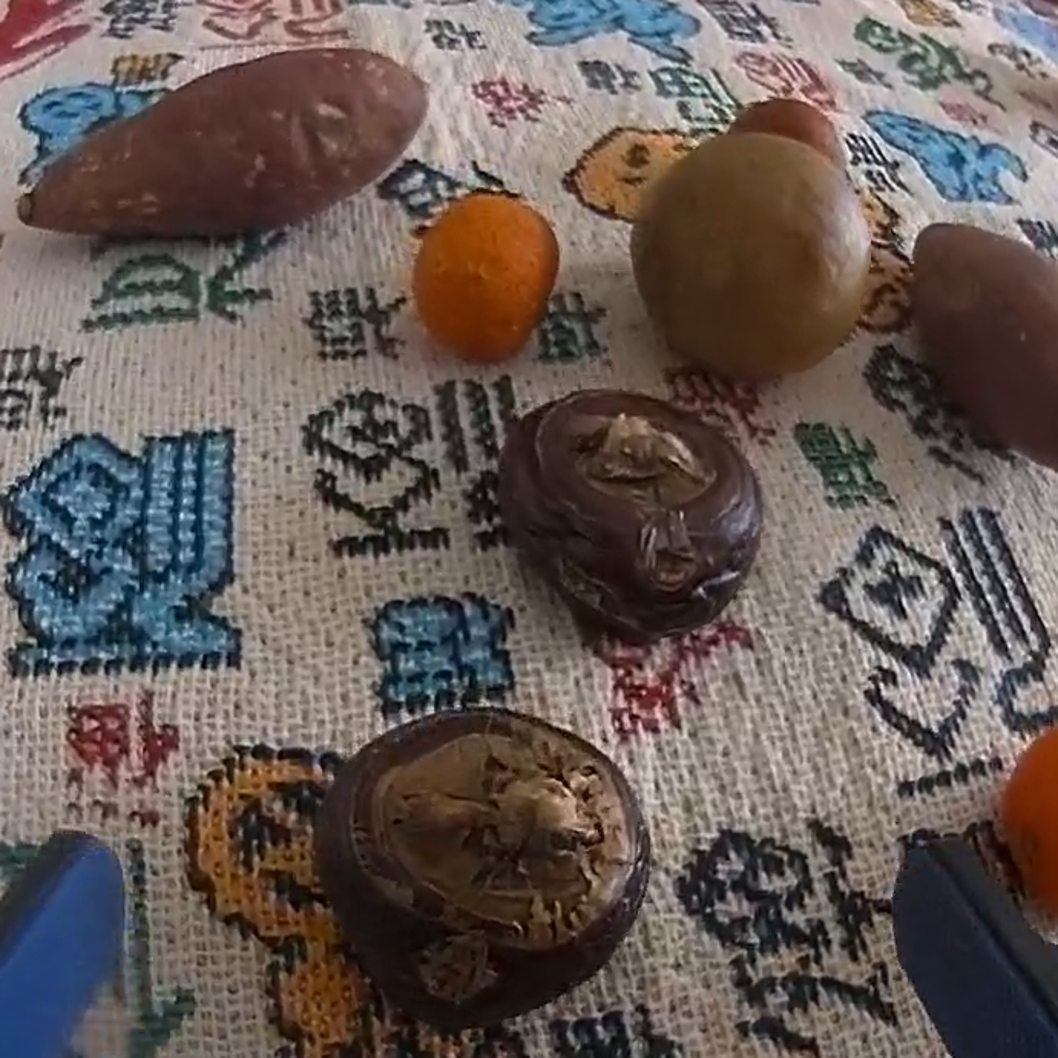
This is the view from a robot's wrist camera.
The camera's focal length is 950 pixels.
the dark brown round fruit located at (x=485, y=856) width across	4cm.
